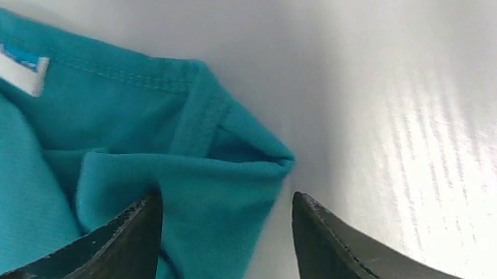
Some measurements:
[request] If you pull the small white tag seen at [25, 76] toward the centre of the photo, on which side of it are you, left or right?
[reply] right
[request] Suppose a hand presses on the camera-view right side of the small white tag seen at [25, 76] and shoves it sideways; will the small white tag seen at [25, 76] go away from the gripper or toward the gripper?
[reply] away from the gripper
